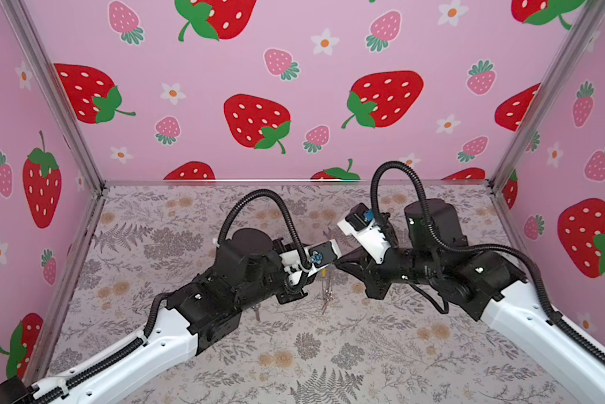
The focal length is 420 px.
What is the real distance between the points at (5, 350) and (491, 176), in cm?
133.0
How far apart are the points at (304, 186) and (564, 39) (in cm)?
70.4
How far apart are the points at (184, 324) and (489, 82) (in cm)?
94.4
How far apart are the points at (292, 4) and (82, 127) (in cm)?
62.6
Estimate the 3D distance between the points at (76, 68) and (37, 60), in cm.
9.0
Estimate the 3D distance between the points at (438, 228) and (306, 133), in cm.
65.4
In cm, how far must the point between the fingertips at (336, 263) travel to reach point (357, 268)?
4.0
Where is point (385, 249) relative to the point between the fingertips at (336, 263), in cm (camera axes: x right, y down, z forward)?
6.6, -3.1, -8.2
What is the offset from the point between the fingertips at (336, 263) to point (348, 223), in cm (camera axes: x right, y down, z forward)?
0.6, -7.1, -9.6
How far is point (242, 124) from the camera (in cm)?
113.1
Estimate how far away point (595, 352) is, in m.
0.450
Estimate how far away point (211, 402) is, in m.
0.853
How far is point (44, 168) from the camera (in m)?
1.004
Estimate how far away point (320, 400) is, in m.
0.852
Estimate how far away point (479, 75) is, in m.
1.023
